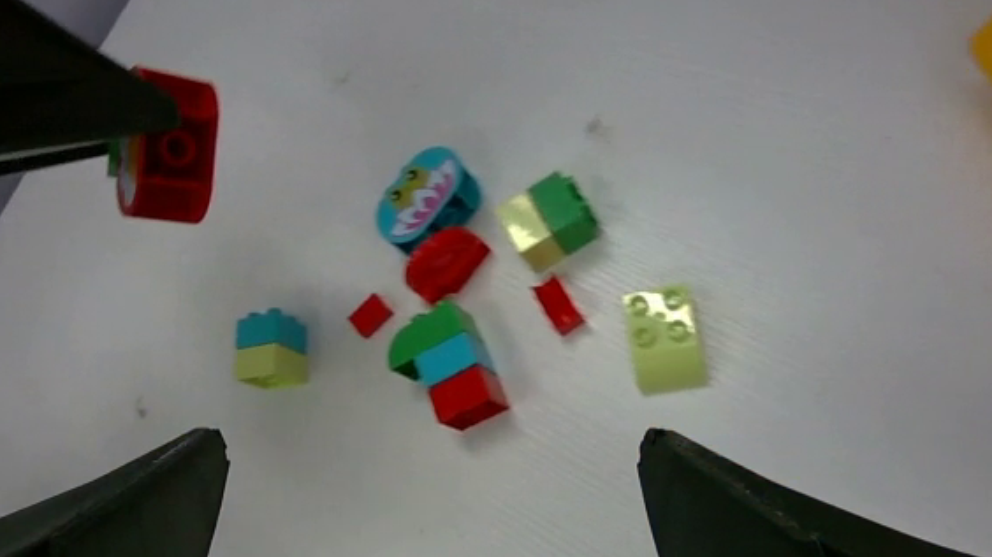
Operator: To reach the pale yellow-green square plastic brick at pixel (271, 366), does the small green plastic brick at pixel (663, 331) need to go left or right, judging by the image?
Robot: left
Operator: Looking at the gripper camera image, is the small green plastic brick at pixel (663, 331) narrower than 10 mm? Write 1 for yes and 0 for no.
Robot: 0
